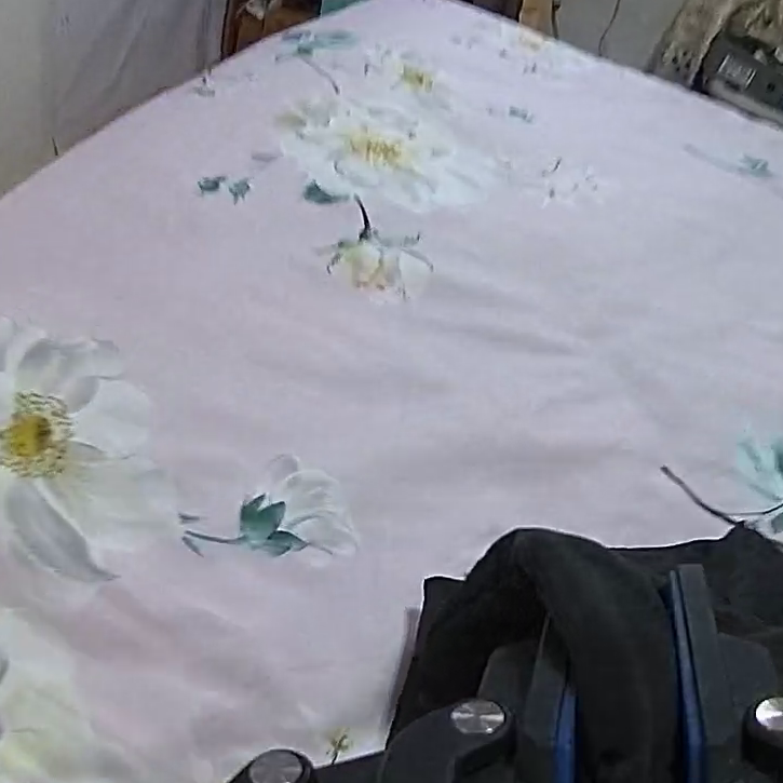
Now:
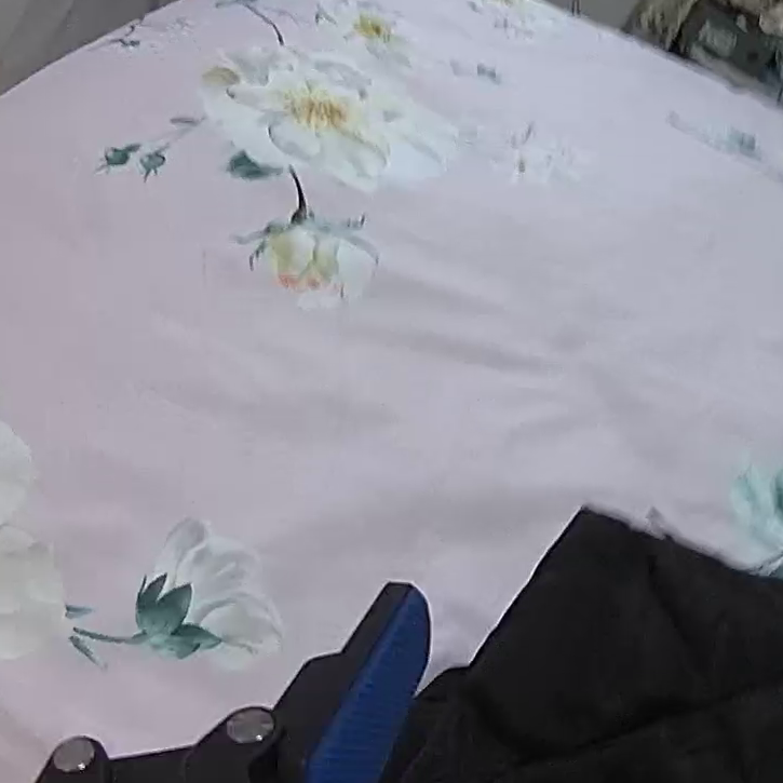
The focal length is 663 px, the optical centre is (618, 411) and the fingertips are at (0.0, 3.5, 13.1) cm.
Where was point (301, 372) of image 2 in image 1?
[373, 351]
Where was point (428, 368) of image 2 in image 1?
[477, 351]
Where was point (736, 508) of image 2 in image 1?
[740, 467]
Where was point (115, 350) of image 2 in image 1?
[220, 331]
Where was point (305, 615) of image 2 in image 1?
[378, 529]
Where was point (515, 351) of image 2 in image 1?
[550, 339]
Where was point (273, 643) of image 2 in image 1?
[350, 548]
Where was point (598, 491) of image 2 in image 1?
[620, 449]
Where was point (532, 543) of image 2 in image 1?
[561, 483]
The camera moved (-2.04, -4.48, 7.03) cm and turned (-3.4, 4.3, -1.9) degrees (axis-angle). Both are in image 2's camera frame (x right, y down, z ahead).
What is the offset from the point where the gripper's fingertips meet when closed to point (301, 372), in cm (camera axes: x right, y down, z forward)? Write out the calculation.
In image 1: (373, 351)
Lens distortion: significant, but it mostly cancels in the depth
Corrected for the turn = (373, 351) rotated by (3.4, -4.3, 1.9) degrees = (315, 299)
Disparity in y = 299 - 372 = -73 px
Pixels from centre = 299 - 411 = -112 px
Depth = (focal length * move down - pixels from centre * move ahead) / disparity = (663 * (-4.48) - (-112) * 7.03) / (-73) = (-2970.24 - (-787.36)) / (-73) = -2182.88 / (-73) = 29.9 cm
Right of the camera ~ -15.5 cm
Down from the camera ~ -2.0 cm
Offset = (right, down, depth) - fingertips = (-15.5, -2.0, 29.9) - (0.0, 3.5, 13.1) = (-15.5, -5.5, 16.8) cm
Would closing now pinch that exact spot? no
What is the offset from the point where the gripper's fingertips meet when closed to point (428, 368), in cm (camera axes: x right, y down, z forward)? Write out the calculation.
In image 1: (477, 351)
Lens distortion: small
Corrected for the turn = (477, 351) rotated by (3.4, -4.3, 1.9) degrees = (426, 304)
Disparity in y = 304 - 368 = -64 px
Pixels from centre = 304 - 411 = -107 px
Depth = (focal length * move down - pixels from centre * move ahead) / disparity = (663 * (-4.48) - (-107) * 7.03) / (-64) = (-2970.24 - (-752.21)) / (-64) = -2218.03 / (-64) = 34.7 cm
Right of the camera ~ -10.3 cm
Down from the camera ~ -2.3 cm
Offset = (right, down, depth) - fingertips = (-10.3, -2.3, 34.7) - (0.0, 3.5, 13.1) = (-10.3, -5.8, 21.6) cm
Would closing now pinch that exact spot? no
